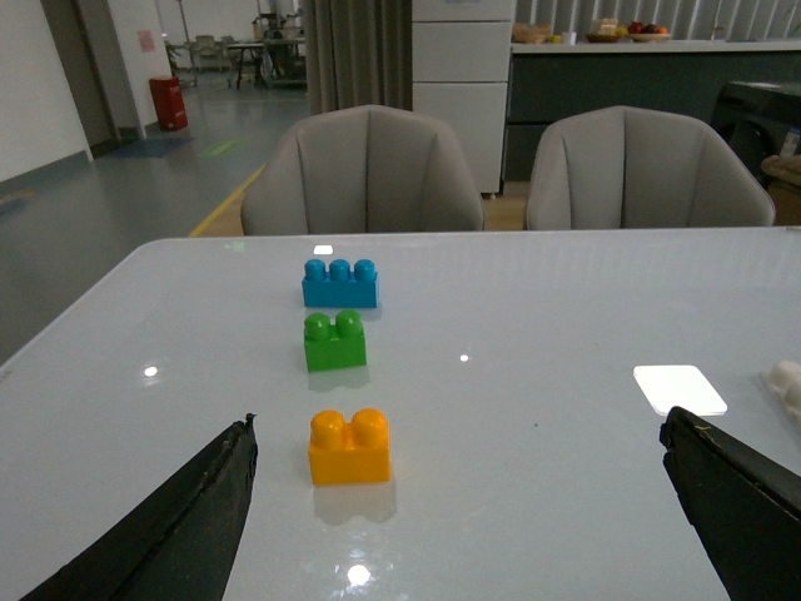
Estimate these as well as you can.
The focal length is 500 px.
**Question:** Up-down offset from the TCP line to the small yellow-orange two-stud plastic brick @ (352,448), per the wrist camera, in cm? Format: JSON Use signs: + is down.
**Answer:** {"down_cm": 21.4}

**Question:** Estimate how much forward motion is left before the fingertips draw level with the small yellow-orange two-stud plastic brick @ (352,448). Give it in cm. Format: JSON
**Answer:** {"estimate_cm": 19.9}

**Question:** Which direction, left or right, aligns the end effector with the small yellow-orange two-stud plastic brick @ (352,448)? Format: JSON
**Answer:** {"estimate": "left"}

